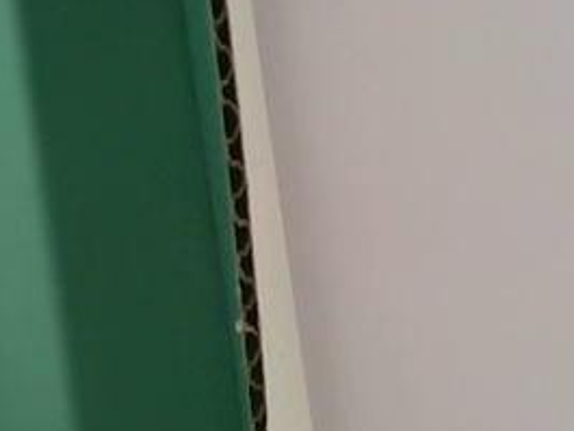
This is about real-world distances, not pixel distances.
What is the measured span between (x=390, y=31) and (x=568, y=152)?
0.323 feet

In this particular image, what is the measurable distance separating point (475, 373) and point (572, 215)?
0.087 metres

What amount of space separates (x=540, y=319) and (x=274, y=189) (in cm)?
14.1

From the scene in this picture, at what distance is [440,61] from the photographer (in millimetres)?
399

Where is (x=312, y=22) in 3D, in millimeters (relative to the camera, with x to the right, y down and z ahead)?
(12, -93, 414)

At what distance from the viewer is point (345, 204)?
1.372 ft

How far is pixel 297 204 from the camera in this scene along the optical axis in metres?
0.425

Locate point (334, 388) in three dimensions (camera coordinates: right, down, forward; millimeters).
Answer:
(24, 88, 429)

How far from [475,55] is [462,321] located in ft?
0.409

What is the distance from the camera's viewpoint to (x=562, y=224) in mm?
390

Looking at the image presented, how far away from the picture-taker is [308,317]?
427 millimetres

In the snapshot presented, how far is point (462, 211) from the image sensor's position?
0.402 m

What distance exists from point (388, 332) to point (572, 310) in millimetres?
86

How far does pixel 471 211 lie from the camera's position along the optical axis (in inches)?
15.78

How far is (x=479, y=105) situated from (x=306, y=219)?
0.326ft

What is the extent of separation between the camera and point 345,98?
1.355 feet

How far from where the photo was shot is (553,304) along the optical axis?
39.4cm

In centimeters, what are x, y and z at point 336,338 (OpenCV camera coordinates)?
(2.5, 6.2, 42.6)
